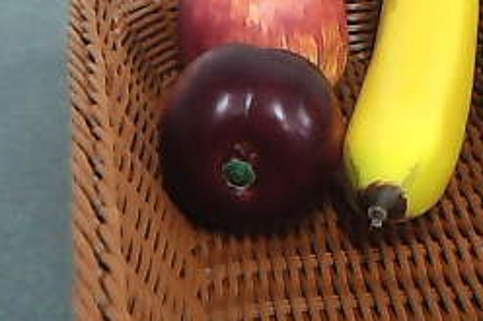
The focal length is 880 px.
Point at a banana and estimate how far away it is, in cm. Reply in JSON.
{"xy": [408, 125], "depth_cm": 29.6}
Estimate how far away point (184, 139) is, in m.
0.299
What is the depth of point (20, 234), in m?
0.342
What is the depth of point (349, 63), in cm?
38.3
